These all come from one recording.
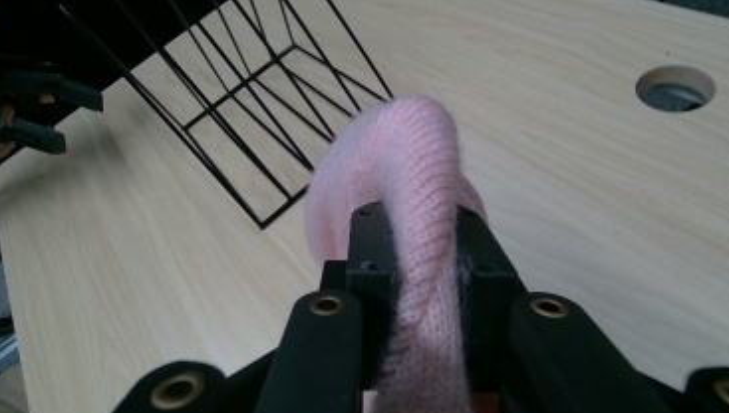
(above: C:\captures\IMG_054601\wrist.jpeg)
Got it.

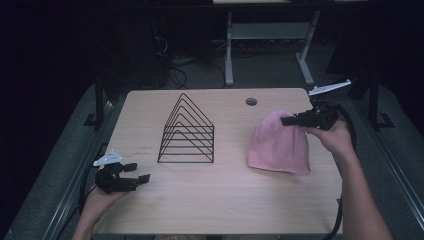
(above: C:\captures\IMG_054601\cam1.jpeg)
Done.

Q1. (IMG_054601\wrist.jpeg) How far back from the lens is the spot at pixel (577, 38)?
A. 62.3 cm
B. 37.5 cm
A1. B

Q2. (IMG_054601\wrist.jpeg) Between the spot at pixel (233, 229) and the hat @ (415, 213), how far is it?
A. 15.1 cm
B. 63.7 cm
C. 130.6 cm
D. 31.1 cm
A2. D

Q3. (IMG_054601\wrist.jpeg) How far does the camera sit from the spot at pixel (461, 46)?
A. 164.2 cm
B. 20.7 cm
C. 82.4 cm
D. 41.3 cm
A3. D

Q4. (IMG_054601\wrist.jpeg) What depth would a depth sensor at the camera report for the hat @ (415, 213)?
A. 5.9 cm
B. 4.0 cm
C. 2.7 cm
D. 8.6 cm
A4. D

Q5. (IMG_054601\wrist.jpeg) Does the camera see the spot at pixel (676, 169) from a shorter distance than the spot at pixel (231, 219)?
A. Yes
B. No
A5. A

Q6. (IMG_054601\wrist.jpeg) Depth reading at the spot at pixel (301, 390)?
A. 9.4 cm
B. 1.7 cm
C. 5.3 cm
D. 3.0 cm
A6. C

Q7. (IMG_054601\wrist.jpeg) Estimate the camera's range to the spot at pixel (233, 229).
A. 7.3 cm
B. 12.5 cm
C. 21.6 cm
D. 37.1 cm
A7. D

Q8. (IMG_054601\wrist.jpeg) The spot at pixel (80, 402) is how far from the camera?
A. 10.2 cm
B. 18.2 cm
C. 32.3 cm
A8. C

